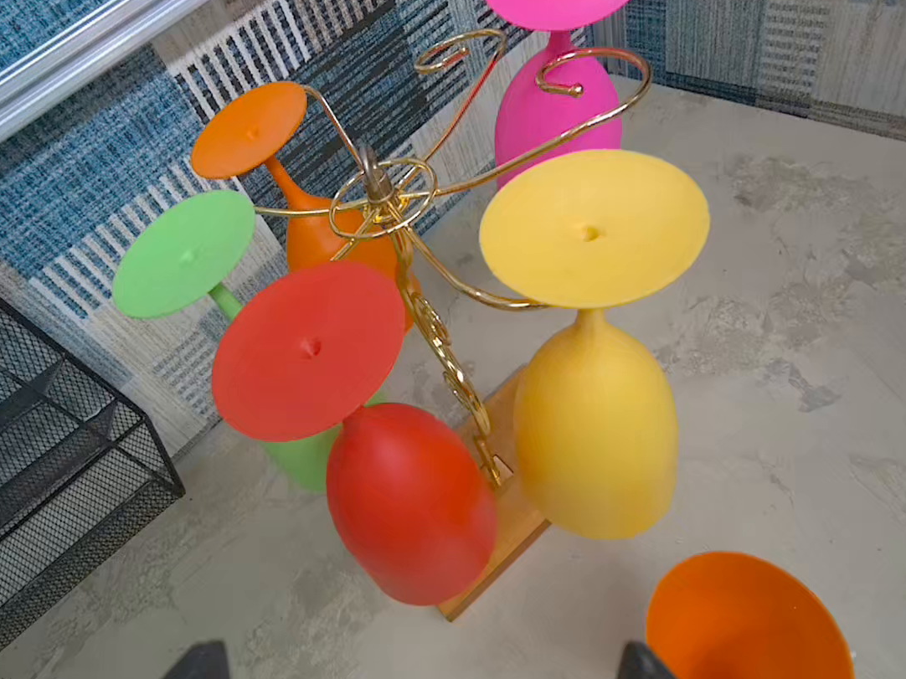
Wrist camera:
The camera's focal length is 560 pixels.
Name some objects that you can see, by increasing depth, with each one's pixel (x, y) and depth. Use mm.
- yellow plastic goblet: [589, 233]; 202 mm
- orange cup: [248, 134]; 324 mm

